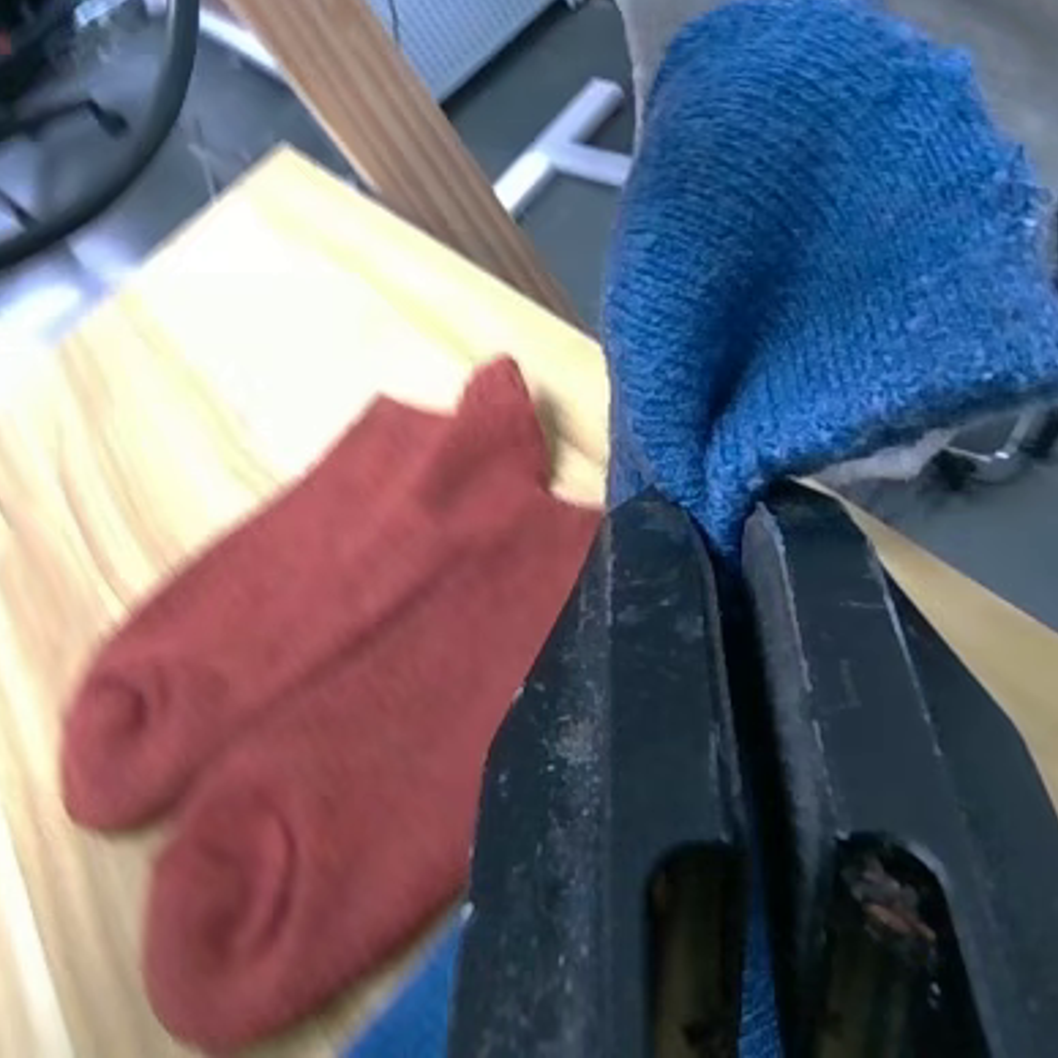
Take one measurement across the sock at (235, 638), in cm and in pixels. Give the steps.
Actual size ≈ 18.6 cm
Endpoints: (63, 786), (525, 390)
Size in pixels = √((525 - 63)² + (786 - 390)²) = 608 px
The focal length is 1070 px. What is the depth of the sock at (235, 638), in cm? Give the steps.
Depth = focal length × actual size / size in pixels = 1070 × 18.6 / 608 = 32.7 cm
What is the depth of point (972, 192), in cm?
9.2
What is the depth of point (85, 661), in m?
0.37
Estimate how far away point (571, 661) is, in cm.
7.2
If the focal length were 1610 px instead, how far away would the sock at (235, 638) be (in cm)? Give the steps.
Depth = focal length × actual size / size in pixels = 1610 × 18.6 / 608 = 49.3 cm
